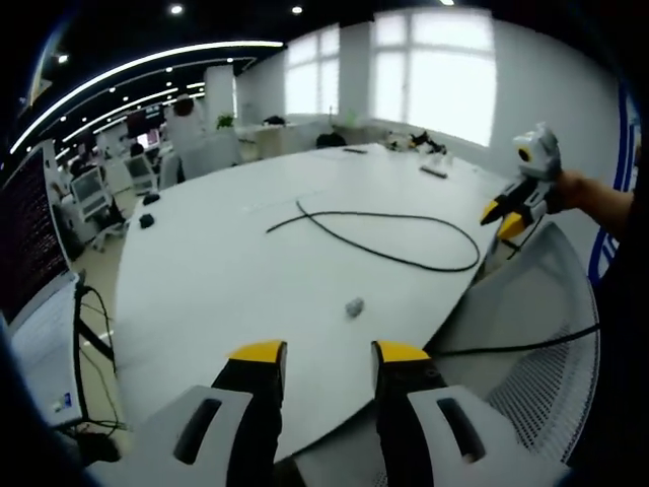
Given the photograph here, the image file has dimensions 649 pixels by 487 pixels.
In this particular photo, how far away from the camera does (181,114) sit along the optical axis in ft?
5.568

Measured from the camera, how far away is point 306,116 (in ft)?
10.751

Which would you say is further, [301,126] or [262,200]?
[301,126]

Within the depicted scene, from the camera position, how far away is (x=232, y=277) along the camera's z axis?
403 millimetres

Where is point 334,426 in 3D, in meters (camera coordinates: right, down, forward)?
(0.007, 0.226, 0.196)

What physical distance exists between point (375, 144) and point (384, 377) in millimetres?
1894

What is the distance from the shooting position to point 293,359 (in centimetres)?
27.6

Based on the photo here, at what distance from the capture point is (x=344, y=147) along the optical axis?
58.22 inches

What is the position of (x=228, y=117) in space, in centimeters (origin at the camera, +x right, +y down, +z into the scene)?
(-160.0, -205.6, 273.3)

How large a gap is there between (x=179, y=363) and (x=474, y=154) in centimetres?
260.0

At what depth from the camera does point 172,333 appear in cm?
28.0

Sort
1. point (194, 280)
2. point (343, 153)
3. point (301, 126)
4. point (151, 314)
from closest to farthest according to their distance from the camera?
1. point (151, 314)
2. point (194, 280)
3. point (343, 153)
4. point (301, 126)

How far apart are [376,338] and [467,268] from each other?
12.03 inches

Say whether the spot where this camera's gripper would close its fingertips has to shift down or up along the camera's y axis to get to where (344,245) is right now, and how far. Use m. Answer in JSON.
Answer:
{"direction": "up", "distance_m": 0.059}

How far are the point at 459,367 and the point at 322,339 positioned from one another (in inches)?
8.07

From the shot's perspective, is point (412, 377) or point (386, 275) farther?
point (386, 275)

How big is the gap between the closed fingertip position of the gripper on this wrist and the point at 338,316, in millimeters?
236

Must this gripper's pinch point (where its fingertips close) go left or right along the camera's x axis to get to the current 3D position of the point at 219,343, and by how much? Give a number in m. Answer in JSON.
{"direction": "left", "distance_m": 0.175}

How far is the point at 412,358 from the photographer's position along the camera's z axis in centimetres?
8.6

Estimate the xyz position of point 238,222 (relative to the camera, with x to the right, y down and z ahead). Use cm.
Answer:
(-25.6, -6.4, 57.6)

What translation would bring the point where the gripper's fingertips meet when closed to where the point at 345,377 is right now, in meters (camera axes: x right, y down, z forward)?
(0.020, 0.125, 0.140)

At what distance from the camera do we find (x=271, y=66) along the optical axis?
10.993 feet

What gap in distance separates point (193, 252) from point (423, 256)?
1.856 ft

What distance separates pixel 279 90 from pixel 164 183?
12.366ft

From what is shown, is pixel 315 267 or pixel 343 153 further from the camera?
pixel 343 153

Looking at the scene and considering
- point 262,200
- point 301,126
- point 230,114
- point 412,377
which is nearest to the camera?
point 412,377

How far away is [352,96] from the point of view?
2.543 meters
